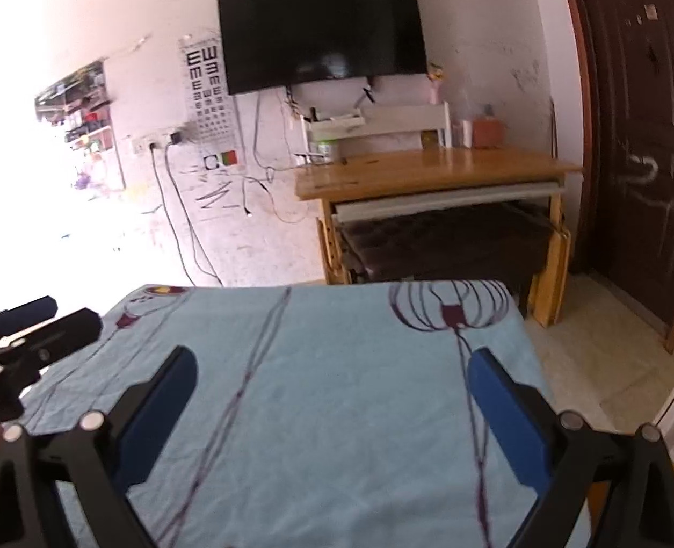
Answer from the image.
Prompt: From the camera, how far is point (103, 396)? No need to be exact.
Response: Around 276 millimeters

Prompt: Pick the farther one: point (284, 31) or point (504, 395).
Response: Point (284, 31)

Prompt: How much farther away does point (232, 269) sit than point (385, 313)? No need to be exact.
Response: Around 1396 millimeters

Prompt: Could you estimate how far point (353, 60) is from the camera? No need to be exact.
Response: Around 1309 millimeters

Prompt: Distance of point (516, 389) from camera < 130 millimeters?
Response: Yep

